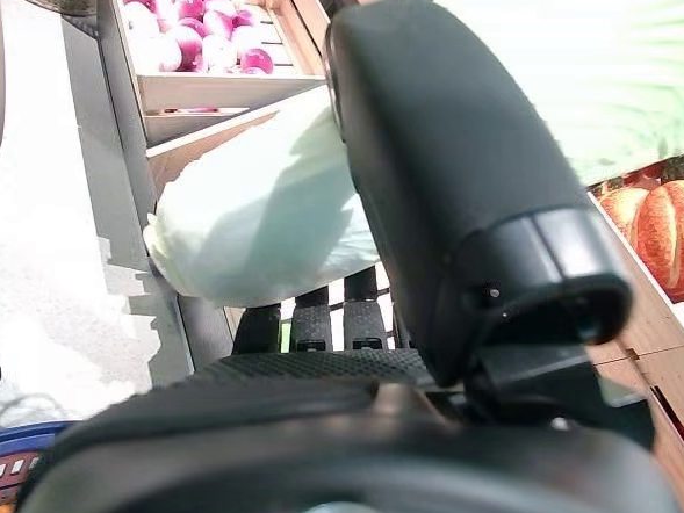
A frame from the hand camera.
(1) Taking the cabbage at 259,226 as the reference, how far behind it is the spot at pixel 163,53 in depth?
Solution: 17.3 in
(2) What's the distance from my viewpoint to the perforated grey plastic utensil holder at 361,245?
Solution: I can't tell, because I don't see any perforated grey plastic utensil holder.
